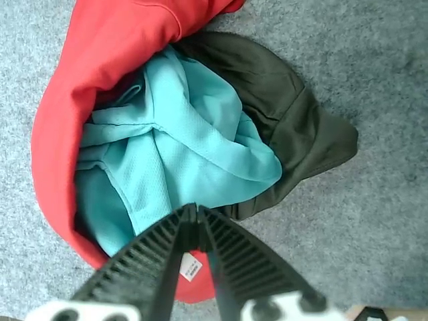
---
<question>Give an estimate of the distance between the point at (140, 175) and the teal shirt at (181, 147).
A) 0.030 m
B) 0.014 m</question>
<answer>A)</answer>
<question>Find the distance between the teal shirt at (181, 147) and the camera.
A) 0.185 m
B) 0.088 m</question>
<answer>A)</answer>
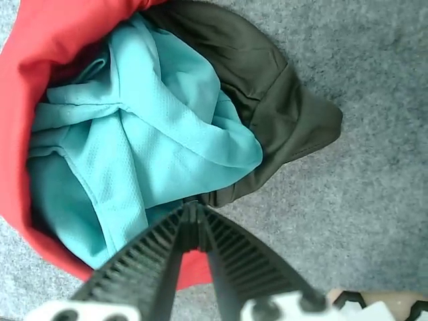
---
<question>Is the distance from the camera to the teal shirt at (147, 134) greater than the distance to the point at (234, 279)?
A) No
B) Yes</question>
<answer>B)</answer>
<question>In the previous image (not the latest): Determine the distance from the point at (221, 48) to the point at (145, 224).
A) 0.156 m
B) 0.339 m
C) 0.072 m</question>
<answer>A)</answer>
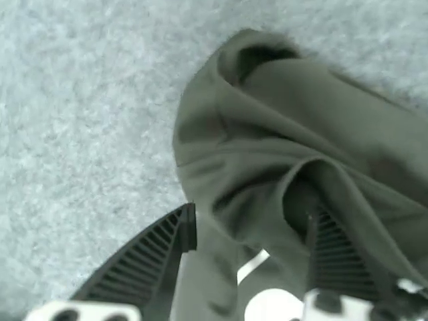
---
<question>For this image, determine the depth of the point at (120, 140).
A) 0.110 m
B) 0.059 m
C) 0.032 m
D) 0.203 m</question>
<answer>D)</answer>
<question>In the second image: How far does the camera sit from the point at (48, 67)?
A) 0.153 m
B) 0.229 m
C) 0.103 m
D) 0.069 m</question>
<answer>A)</answer>
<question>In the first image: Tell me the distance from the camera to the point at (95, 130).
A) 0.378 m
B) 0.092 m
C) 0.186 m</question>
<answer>C)</answer>
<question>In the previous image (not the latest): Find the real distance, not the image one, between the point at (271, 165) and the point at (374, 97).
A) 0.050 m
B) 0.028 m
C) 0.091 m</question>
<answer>C)</answer>
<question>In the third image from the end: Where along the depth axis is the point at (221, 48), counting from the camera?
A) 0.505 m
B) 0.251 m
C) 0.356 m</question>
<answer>B)</answer>
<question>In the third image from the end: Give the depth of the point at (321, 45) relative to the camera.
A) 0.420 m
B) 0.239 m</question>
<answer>B)</answer>
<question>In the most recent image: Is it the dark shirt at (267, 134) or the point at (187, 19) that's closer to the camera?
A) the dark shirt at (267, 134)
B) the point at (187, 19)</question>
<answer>A)</answer>
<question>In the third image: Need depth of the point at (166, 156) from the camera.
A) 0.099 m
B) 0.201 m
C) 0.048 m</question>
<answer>B)</answer>
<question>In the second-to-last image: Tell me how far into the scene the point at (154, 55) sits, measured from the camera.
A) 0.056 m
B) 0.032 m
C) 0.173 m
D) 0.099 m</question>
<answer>C)</answer>
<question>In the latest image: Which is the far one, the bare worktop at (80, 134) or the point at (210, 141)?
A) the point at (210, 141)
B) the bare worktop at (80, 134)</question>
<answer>B)</answer>
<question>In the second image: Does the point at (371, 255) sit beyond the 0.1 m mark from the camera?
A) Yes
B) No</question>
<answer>A)</answer>
